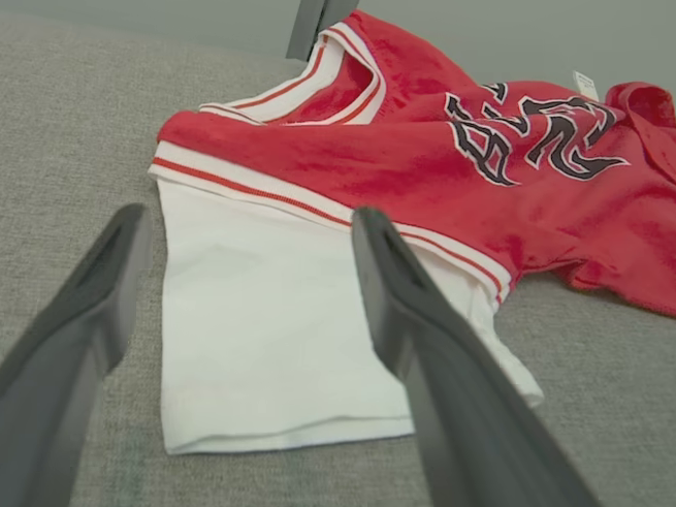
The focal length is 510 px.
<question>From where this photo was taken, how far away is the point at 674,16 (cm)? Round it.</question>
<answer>Somewhere near 76 cm.</answer>
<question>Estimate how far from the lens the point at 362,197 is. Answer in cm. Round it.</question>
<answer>24 cm, roughly.</answer>
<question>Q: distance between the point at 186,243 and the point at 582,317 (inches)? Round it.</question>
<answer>~7 in</answer>
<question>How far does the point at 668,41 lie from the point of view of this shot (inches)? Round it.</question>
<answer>Around 31 in.</answer>
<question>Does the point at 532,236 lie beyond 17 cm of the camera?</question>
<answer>yes</answer>
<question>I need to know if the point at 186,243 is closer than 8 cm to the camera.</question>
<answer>no</answer>
